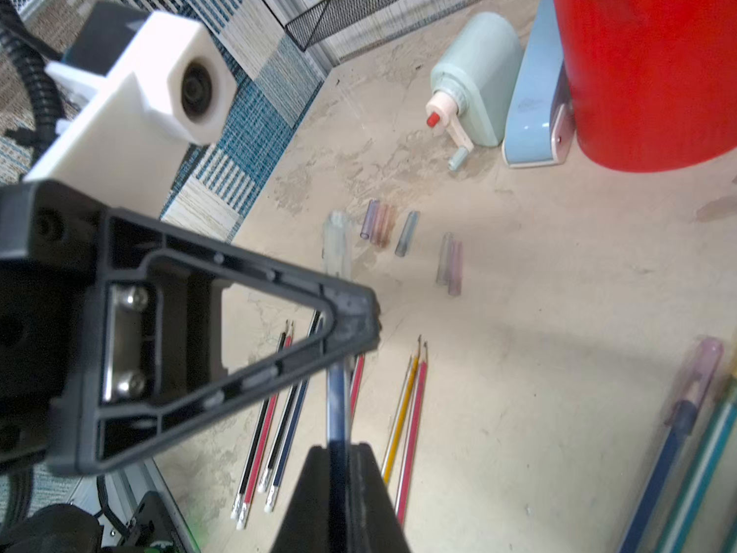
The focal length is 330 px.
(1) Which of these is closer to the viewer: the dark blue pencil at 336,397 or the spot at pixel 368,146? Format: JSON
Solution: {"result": "dark blue pencil at 336,397"}
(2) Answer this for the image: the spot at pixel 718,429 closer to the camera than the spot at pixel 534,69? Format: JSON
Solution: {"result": true}
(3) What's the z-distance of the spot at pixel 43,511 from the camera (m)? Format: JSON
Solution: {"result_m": 0.230}
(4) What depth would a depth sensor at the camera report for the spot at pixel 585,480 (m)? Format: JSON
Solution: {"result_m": 0.187}
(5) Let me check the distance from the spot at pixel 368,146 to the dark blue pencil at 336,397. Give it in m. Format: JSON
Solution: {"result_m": 0.417}
